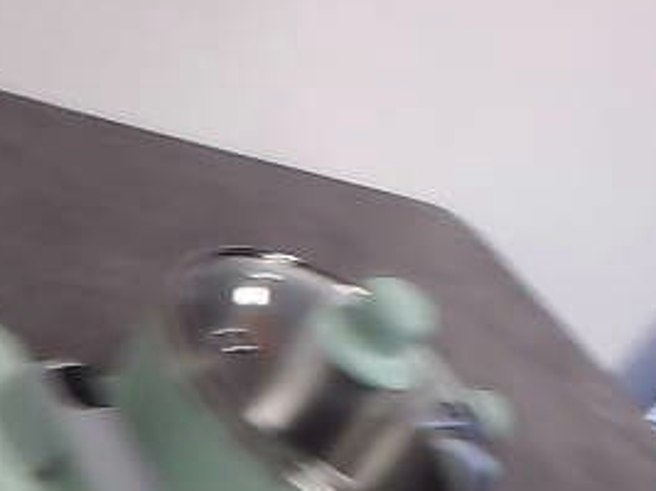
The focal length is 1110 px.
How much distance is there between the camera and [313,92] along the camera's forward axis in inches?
40.32

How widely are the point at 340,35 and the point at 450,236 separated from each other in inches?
10.55

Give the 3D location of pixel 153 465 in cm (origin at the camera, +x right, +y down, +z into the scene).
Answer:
(-6.4, 8.1, 40.4)

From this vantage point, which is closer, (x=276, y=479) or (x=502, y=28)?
(x=276, y=479)

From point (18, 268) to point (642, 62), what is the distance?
0.807 meters

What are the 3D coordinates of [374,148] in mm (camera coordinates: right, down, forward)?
(46, -95, 1109)

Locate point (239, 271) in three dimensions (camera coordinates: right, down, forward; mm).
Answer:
(-38, 11, 476)

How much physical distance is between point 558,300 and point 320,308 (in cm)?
99.4

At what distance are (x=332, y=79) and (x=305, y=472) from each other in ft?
2.255

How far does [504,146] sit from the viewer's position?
3.953 feet

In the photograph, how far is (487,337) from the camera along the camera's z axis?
3.257 feet

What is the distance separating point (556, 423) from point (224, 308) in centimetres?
53.4

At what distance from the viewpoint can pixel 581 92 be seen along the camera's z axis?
1213 mm

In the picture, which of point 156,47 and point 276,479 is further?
point 156,47

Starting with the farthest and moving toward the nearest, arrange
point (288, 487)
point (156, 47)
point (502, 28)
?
1. point (502, 28)
2. point (156, 47)
3. point (288, 487)

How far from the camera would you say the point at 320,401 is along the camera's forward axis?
431mm

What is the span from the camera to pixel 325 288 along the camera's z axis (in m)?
0.504

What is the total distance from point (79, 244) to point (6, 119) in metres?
0.142

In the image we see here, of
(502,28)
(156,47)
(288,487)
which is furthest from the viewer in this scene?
(502,28)

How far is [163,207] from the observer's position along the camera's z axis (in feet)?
2.748

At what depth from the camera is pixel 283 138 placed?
3.408 ft

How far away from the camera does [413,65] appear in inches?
41.94
